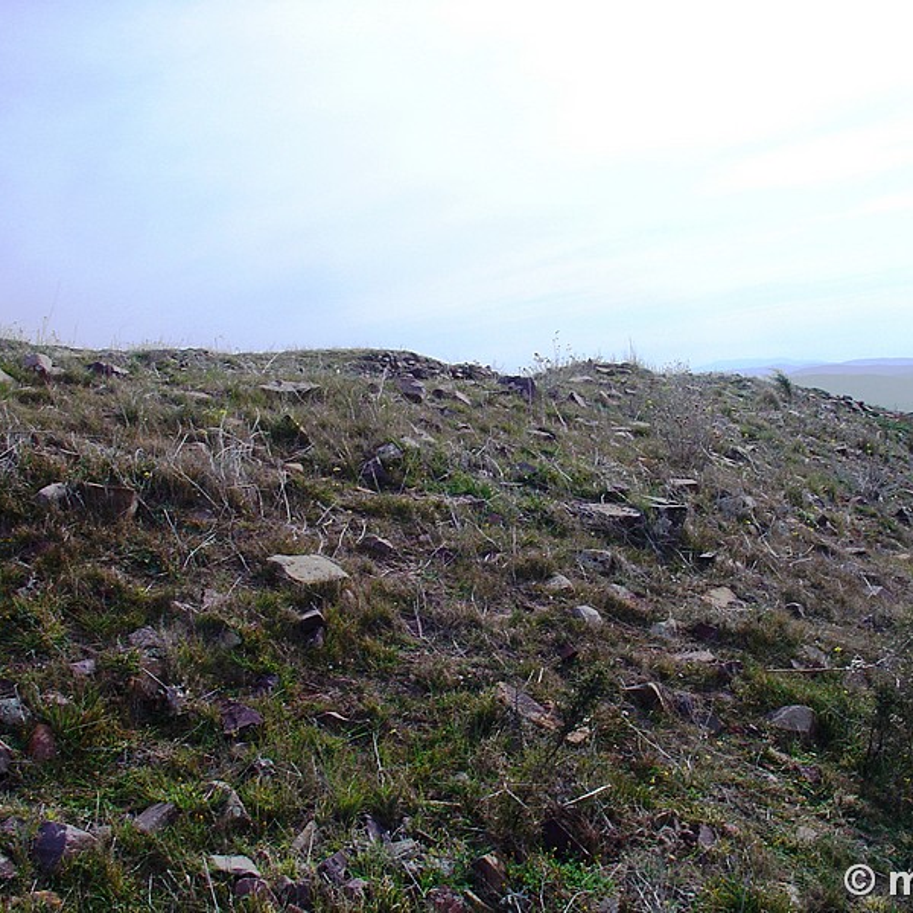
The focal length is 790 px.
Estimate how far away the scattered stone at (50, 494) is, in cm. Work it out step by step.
Edges: (36, 494), (68, 494)
Real size ≈ 14.9 cm
Apparent size = 68 - 36 = 32 px
Depth = focal length * real size / apparent size = 790 * 14.9 / 32 = 367.8 cm
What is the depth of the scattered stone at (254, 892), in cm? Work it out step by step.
Edges: (233, 894), (273, 894)
Real size ≈ 11.1 cm
Apparent size = 273 - 233 = 40 px
Depth = focal length * real size / apparent size = 790 * 11.1 / 40 = 219.2 cm
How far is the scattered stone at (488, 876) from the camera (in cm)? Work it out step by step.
Edges: (491, 854), (491, 891)
Real size ≈ 11.3 cm
Apparent size = 891 - 854 = 37 px
Depth = focal length * real size / apparent size = 790 * 11.3 / 37 = 241.3 cm
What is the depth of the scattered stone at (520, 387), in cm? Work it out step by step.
Edges: (500, 376), (537, 398)
Real size ≈ 44.3 cm
Apparent size = sqrt((537 - 500)^2 + (398 - 376)^2) = 43 px
Depth = focal length * real size / apparent size = 790 * 44.3 / 43 = 813.9 cm
